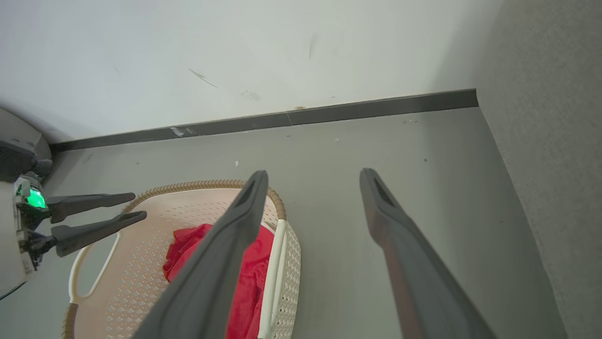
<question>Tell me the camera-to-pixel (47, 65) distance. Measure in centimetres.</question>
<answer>53.1</answer>
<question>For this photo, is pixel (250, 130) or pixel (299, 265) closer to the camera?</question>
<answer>pixel (299, 265)</answer>
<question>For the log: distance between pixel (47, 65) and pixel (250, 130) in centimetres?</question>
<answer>51.6</answer>
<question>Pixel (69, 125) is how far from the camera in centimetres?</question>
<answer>74.6</answer>
